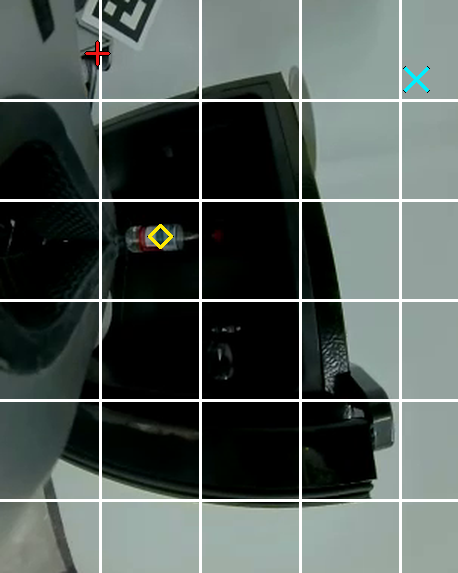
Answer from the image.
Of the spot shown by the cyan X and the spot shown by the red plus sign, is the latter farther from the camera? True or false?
False.
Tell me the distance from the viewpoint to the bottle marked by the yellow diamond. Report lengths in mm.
481mm.
